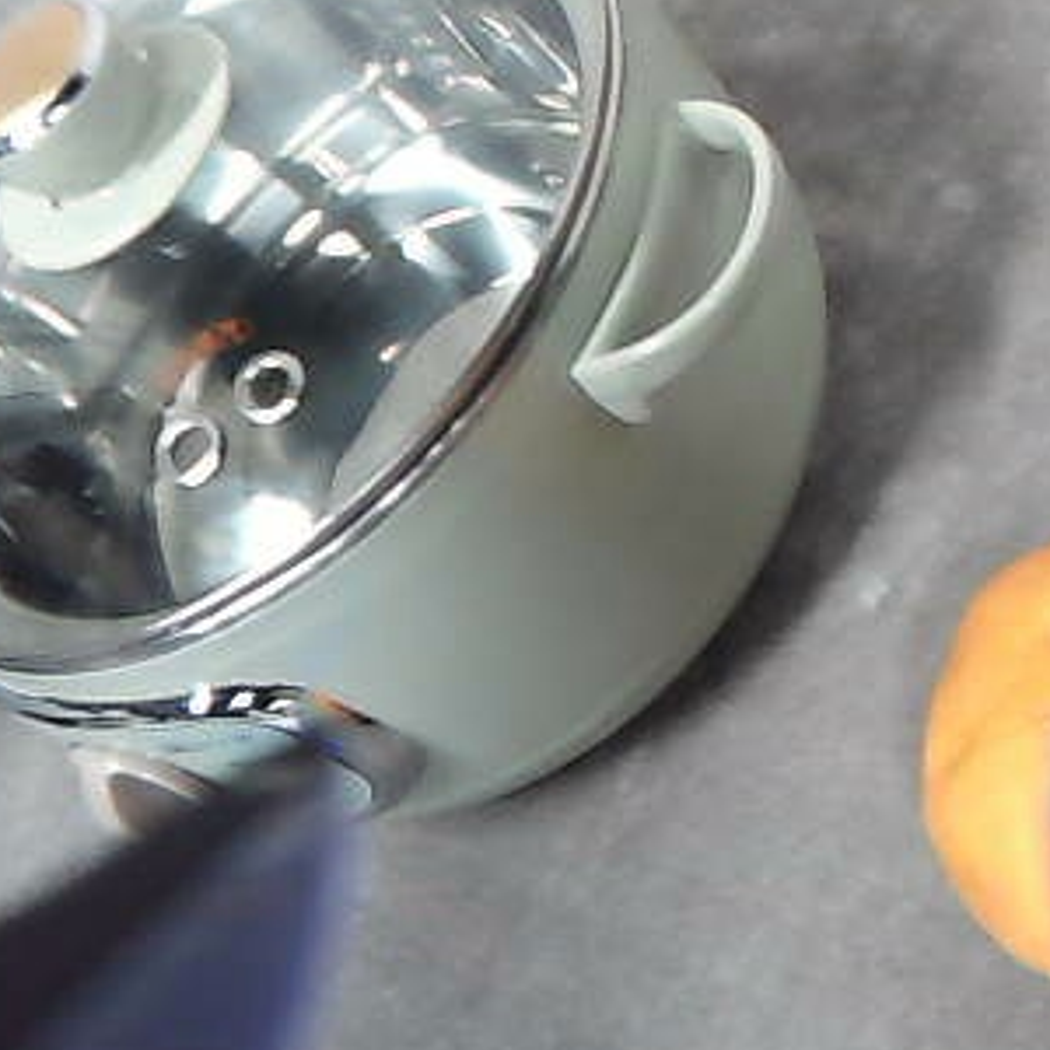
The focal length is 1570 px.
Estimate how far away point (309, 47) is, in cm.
46.3
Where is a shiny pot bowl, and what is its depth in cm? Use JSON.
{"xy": [334, 386], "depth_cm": 50.2}
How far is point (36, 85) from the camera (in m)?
0.351
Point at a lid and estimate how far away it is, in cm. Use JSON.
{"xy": [239, 229], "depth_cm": 48.2}
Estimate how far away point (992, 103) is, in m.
0.474
